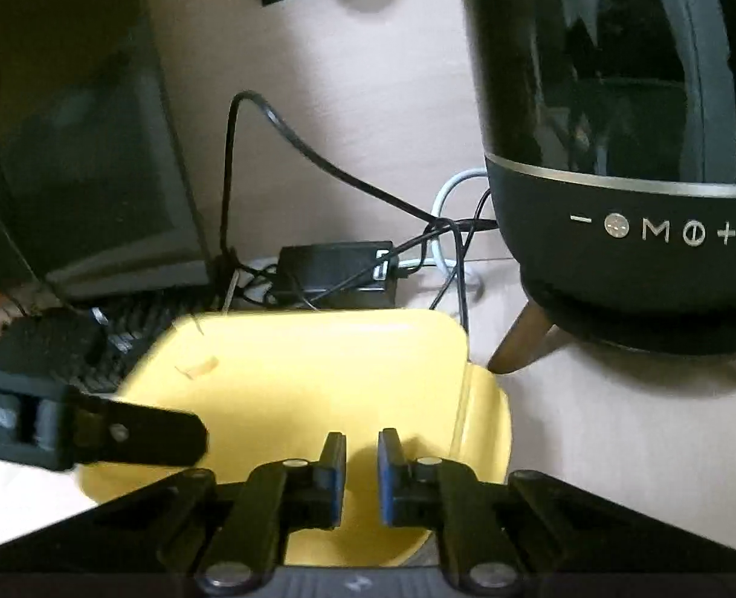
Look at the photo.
### Looking at this photo, would you say the spot at pixel (201, 85) is nearer to the camera than the spot at pixel (174, 258)? Return a boolean.
False

### What's the camera depth reading for the spot at pixel (434, 228)?
33.8 cm

### How far off is the spot at pixel (715, 354) from whoever took this picture?
17.9 cm

### If I'm looking through this camera, how far away is the spot at pixel (82, 102)?
29.7 cm

### Please determine how far apart the spot at pixel (201, 85) and the spot at pixel (434, 228) are.
28.7 cm

### So how far away from us is the spot at pixel (479, 230) in this picture?
36.6 cm

### What's the spatial distance between the spot at pixel (479, 230) and the spot at pixel (82, 102)?
35.6 cm

### What distance separates the spot at pixel (142, 298) from the camera?
41.3 cm

